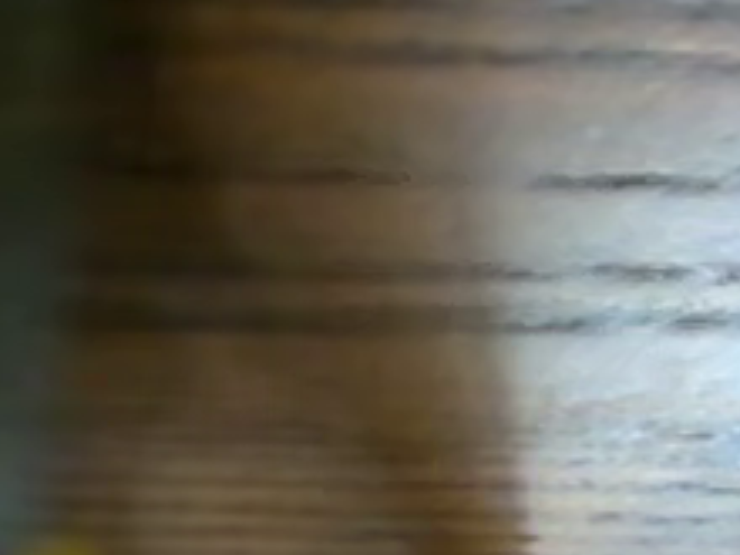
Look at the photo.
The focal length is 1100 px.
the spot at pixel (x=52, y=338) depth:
3 inches
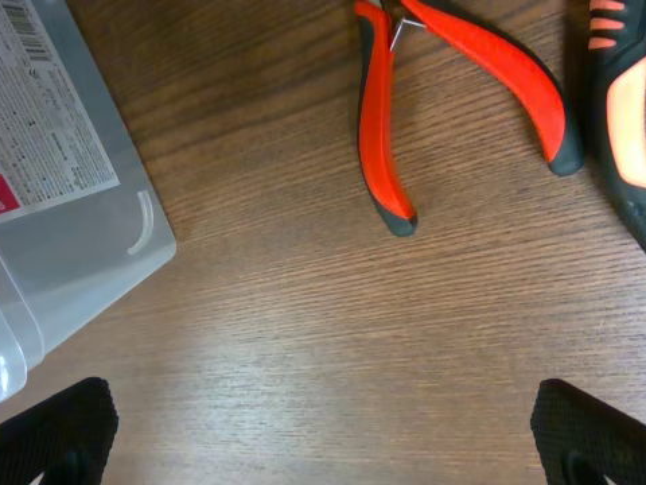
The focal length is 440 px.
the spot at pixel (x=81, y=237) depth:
7 inches
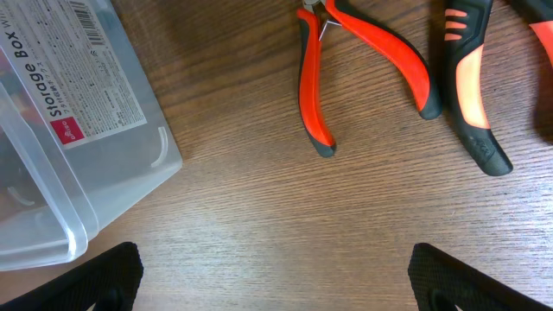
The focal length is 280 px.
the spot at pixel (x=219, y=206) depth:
9 inches
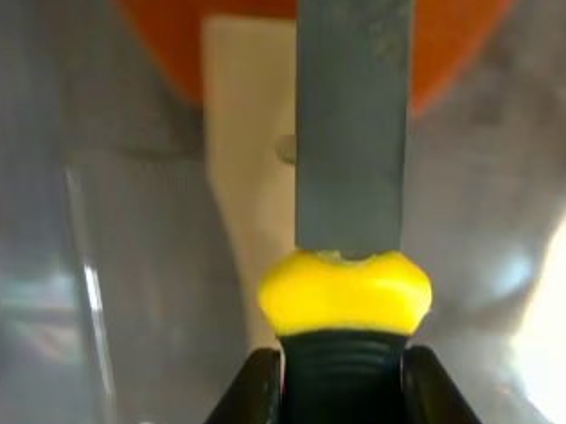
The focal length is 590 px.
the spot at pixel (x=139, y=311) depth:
7 inches
